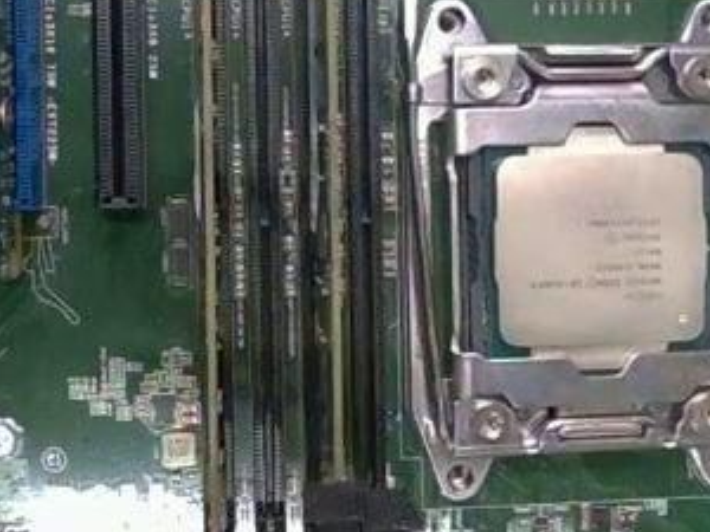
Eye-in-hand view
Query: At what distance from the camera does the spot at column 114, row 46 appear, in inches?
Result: 7.1 inches.
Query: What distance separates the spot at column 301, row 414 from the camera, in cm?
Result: 19.3 centimeters.
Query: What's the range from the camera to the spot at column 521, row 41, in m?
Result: 0.193 meters.
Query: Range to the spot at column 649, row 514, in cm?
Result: 20.6 centimeters.
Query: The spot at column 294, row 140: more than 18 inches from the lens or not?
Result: No.
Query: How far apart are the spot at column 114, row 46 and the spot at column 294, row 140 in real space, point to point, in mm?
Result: 40 millimeters.
